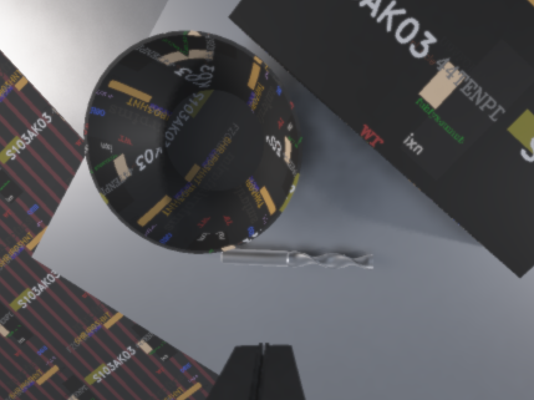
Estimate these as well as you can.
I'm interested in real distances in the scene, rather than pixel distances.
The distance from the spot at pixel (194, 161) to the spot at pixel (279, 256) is 81 mm.
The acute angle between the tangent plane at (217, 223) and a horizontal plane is 59°.
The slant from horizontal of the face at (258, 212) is 61°.
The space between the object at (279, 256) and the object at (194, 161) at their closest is 30 mm.
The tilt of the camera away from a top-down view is 17°.
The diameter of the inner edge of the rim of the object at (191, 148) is 111 mm.
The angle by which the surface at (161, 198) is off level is 57°.
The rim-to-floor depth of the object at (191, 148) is 41 mm.
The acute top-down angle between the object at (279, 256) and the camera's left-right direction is 0°.
